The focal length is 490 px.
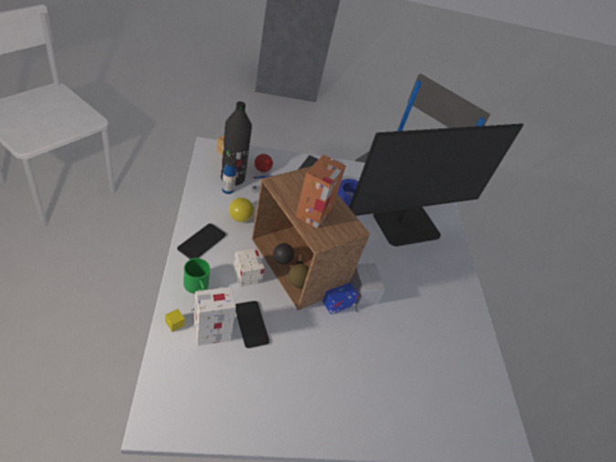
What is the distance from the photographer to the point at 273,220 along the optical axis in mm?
1572

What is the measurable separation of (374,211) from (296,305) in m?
0.427

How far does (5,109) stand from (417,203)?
6.305 ft

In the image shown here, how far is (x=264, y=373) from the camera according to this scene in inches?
50.82

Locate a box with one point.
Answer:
(320, 191)

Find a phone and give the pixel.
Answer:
(251, 324)

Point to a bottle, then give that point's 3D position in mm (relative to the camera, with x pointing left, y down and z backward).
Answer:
[237, 141], at (228, -292, -1604)

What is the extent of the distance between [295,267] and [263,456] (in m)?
0.524

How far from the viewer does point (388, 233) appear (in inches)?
67.76

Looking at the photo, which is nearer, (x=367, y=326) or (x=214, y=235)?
(x=367, y=326)

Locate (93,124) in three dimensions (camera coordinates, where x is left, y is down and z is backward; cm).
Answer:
(101.1, -50.3, -233.4)

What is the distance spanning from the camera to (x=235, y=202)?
1592 millimetres

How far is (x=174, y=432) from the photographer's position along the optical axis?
3.778 feet

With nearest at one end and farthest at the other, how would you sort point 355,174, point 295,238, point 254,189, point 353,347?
point 353,347 < point 295,238 < point 254,189 < point 355,174

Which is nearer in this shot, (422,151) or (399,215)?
(422,151)

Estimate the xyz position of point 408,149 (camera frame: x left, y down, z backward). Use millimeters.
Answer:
(-301, -243, -1457)

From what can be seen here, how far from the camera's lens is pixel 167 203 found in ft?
8.884

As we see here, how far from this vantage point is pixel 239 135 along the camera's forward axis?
1586 millimetres

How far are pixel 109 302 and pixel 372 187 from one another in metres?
1.386

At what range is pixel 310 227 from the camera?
51.61 inches
